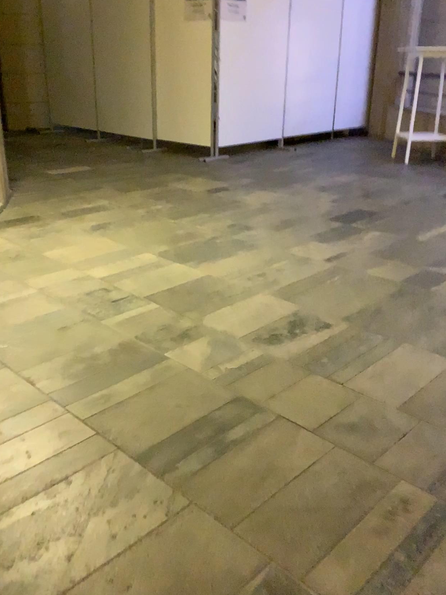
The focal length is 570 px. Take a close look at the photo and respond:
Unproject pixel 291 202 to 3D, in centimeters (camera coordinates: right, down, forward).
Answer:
(55, -76, 461)

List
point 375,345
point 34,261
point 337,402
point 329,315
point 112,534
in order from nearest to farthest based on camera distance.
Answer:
point 112,534
point 337,402
point 375,345
point 329,315
point 34,261

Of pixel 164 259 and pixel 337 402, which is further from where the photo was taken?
pixel 164 259

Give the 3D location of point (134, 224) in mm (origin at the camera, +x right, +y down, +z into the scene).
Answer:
(-608, -505, 3919)

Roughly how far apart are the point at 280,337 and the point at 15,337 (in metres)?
1.07

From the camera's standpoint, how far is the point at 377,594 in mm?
1228

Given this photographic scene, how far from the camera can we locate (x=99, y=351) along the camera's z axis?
7.21 ft

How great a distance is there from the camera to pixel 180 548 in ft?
4.33

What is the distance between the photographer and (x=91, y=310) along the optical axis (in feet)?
8.37

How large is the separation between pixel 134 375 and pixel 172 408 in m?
0.25

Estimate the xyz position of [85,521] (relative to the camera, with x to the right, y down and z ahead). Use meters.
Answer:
(-0.33, 0.54, 1.39)

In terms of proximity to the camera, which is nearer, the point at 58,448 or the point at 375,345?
the point at 58,448

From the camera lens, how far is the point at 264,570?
1272mm

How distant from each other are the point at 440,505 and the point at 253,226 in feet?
8.77

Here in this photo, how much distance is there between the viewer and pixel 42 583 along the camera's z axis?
48.1 inches

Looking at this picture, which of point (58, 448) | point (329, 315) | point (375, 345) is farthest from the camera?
point (329, 315)

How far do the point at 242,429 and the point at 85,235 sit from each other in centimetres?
226

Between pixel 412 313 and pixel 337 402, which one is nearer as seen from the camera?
pixel 337 402

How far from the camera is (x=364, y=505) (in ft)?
4.81

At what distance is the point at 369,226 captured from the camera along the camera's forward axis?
3.98m

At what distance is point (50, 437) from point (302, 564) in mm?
811

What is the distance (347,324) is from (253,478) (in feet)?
3.62

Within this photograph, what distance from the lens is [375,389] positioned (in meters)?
2.00
